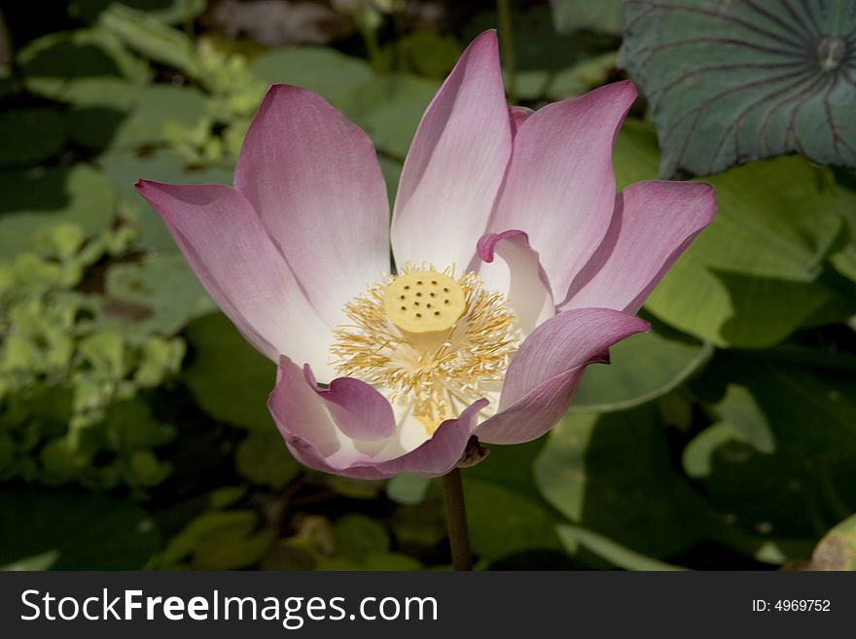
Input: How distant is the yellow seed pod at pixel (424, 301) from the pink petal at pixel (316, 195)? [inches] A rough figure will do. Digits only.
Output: 2
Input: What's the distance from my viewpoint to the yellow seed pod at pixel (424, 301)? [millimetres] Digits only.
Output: 558
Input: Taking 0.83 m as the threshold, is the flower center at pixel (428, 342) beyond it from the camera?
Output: no
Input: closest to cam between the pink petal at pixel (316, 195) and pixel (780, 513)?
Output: pink petal at pixel (316, 195)
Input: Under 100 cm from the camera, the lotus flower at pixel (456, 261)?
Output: yes
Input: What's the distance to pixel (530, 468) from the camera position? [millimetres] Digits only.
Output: 711
